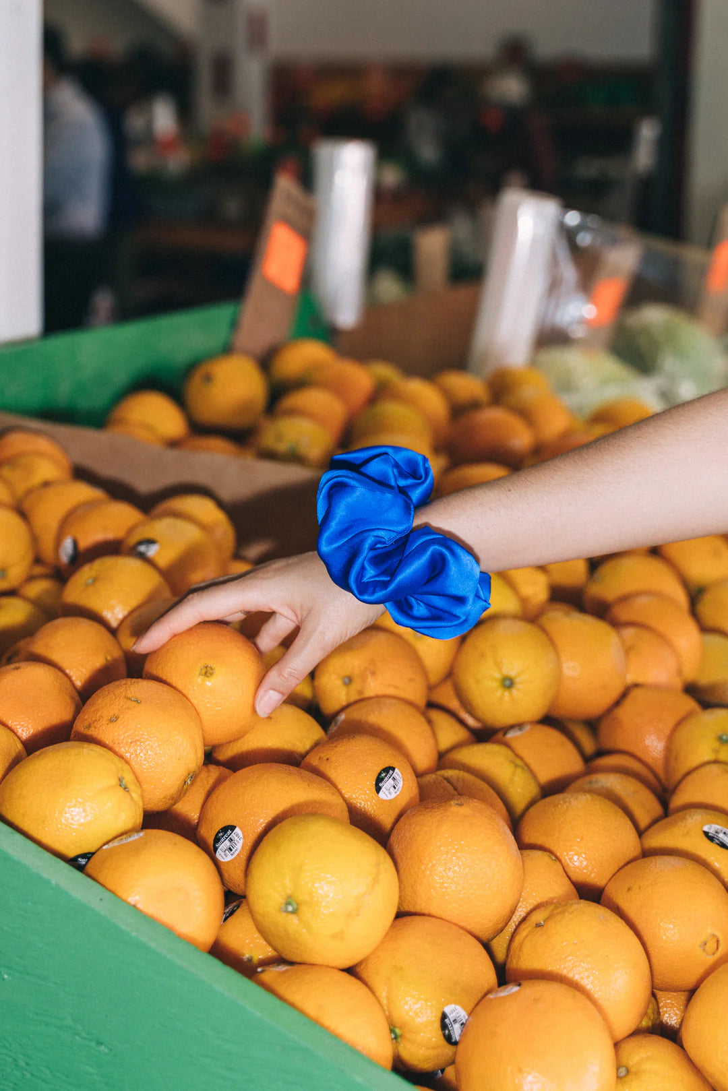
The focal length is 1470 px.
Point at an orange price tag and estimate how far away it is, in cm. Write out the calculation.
Location: (284, 257)
Edge pixels: (280, 220), (287, 294)
Size in the image = √((287 − 280)² + (294 − 220)²) = 74 px
Physical size ≈ 6.5 cm
Distance from the camera = focal length × physical size ÷ size in the image = 1470 × 6.5 ÷ 74 = 129.1 cm
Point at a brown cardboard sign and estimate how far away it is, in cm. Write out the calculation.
Location: (275, 271)
Edge pixels: (255, 356), (297, 183)
Size in the image = √((297 − 255)² + (356 − 183)²) = 178 px
Physical size ≈ 15.6 cm
Distance from the camera = focal length × physical size ÷ size in the image = 1470 × 15.6 ÷ 178 = 128.8 cm
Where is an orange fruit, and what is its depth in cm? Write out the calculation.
Location: (426, 988)
Edge pixels: (424, 1071), (428, 916)
Size in the image = √((428 − 424)² + (1071 − 916)²) = 155 px
Physical size ≈ 7.7 cm
Distance from the camera = focal length × physical size ÷ size in the image = 1470 × 7.7 ÷ 155 = 73.0 cm
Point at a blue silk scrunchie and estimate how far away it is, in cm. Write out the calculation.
Location: (393, 544)
Edge pixels: (334, 457), (461, 634)
Size in the image = √((461 − 334)² + (634 − 457)²) = 218 px
Physical size ≈ 11.5 cm
Distance from the camera = focal length × physical size ÷ size in the image = 1470 × 11.5 ÷ 218 = 77.5 cm
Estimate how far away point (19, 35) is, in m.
1.119
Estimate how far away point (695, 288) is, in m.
1.555
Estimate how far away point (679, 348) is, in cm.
152.6
